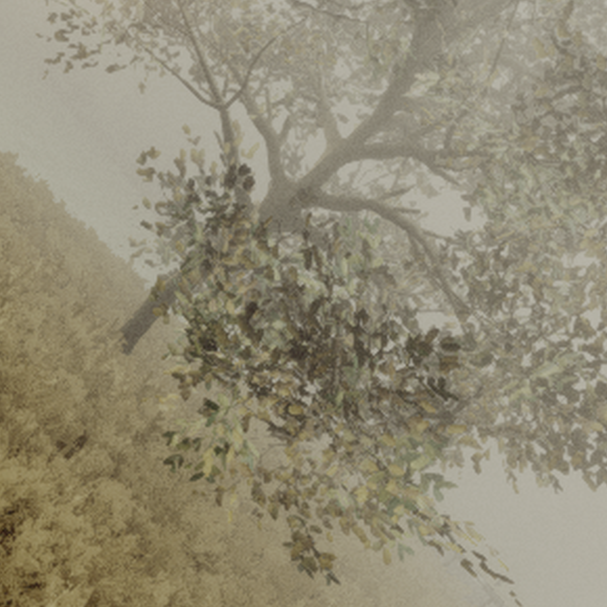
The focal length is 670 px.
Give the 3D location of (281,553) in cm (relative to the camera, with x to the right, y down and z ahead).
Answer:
(-40, 375, 1003)

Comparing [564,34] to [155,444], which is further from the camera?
[155,444]

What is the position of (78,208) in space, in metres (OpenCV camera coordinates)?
(-8.31, -3.49, 23.51)

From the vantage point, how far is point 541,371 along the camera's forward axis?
7.52m

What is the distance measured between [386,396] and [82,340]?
16.2ft

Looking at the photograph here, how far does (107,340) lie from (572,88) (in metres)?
7.05

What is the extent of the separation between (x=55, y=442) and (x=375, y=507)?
356cm

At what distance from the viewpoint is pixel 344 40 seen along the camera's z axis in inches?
579

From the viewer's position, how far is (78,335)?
9.27m

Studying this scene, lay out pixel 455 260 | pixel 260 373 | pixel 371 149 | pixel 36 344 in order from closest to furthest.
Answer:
pixel 260 373, pixel 36 344, pixel 455 260, pixel 371 149

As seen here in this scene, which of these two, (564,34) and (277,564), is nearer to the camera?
(564,34)

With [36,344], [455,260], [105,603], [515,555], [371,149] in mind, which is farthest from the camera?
[515,555]

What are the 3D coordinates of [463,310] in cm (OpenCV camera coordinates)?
(180, 10, 842)

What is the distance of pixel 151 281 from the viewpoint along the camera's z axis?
80.1 feet

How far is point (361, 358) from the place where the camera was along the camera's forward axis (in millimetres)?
6783

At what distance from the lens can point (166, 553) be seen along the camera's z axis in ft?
23.1

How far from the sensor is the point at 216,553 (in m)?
8.14

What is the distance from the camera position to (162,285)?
22.8ft

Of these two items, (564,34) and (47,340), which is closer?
(564,34)

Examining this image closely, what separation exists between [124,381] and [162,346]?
146 inches

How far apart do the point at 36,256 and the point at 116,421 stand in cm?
444
